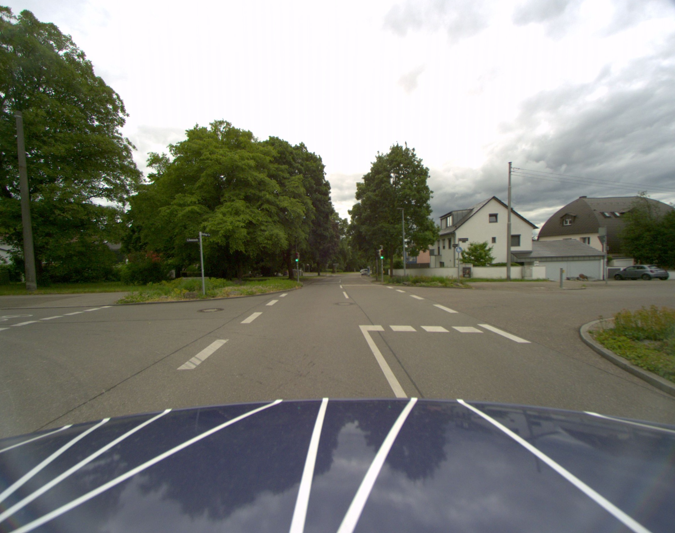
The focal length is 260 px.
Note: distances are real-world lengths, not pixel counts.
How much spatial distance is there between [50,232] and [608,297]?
1159 inches

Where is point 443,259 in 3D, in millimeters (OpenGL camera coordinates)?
(14255, 909, -36172)

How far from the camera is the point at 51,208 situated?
532 inches

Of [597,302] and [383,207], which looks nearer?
[597,302]

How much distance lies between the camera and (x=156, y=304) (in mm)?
10434

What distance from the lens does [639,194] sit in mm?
31879

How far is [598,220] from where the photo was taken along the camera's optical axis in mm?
35746

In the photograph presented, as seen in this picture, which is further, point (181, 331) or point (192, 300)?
point (192, 300)

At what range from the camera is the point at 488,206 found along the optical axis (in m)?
29.8

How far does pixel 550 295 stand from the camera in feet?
44.7

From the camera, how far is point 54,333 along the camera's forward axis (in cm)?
646

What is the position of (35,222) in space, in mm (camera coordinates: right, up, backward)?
(-16193, 2349, -13319)

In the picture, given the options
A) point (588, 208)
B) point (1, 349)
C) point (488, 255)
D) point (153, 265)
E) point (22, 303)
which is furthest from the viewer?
point (588, 208)

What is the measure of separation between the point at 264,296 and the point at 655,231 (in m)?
41.6

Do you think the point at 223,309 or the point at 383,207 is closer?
the point at 223,309

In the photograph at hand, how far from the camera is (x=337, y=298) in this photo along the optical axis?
43.2ft

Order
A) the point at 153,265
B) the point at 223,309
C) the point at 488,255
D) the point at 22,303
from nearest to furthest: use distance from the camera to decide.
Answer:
1. the point at 223,309
2. the point at 22,303
3. the point at 153,265
4. the point at 488,255

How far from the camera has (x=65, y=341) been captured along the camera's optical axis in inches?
229

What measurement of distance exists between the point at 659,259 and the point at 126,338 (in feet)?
153

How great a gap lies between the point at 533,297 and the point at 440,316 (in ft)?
23.8

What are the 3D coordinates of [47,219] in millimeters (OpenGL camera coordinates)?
(-17000, 2730, -14602)

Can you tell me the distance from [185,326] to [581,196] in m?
53.5

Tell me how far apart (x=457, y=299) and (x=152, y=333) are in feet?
38.7
